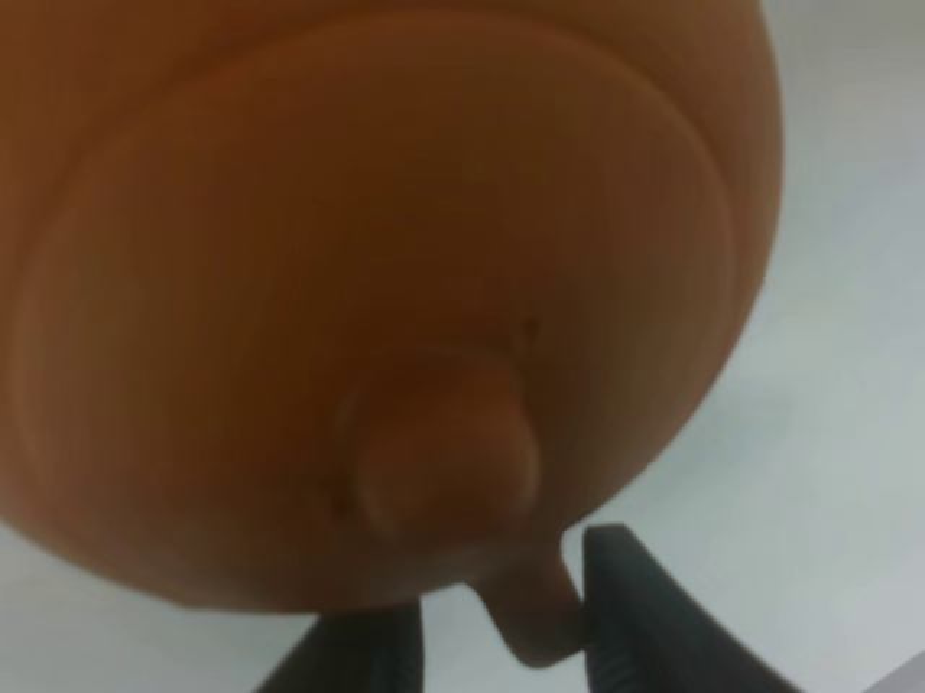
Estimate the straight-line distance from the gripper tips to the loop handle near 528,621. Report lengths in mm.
14 millimetres
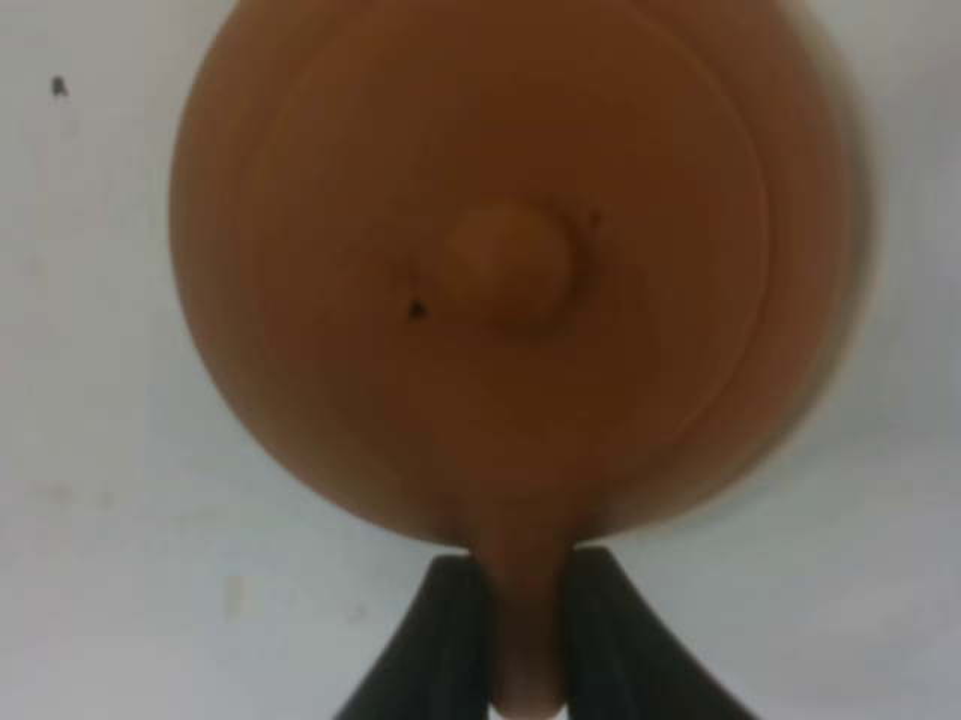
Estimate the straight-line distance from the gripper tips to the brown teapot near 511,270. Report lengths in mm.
51 millimetres
